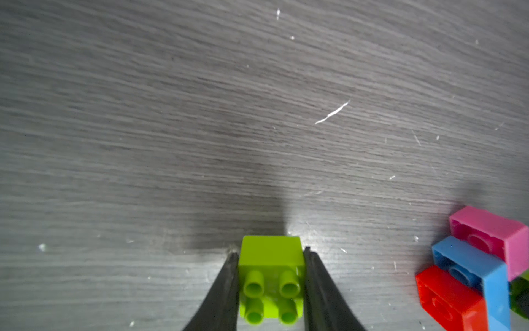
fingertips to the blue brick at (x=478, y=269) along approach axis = 1.1 cm
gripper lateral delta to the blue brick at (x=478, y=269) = 13.0 cm right
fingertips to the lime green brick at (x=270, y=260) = 1.5 cm
